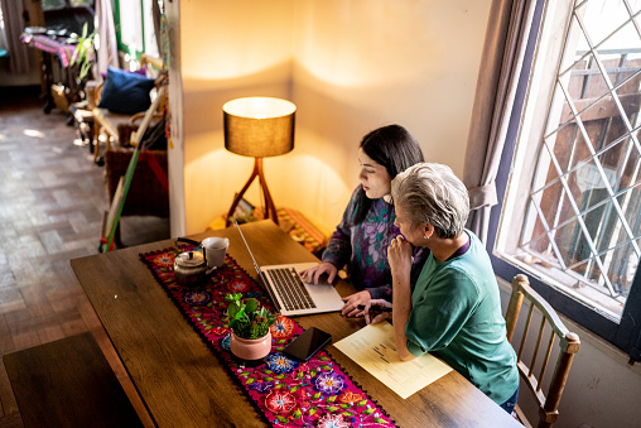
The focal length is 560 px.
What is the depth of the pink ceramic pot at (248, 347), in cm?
160.6
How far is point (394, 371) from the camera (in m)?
1.659
